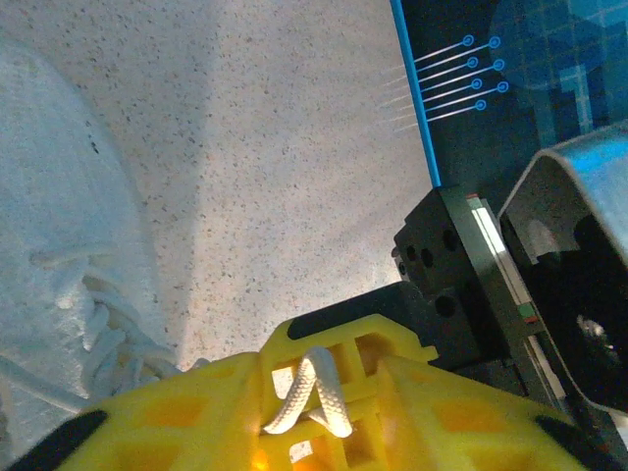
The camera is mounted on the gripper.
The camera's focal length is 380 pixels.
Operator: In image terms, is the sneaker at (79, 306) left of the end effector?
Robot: Yes
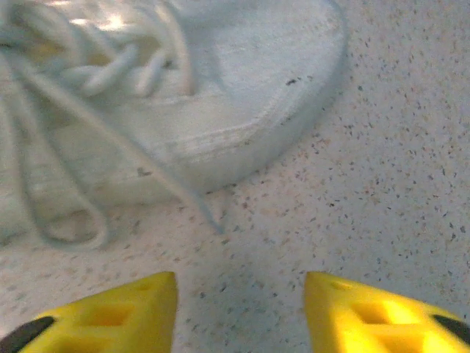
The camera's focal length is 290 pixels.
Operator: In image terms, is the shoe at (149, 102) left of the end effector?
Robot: Yes
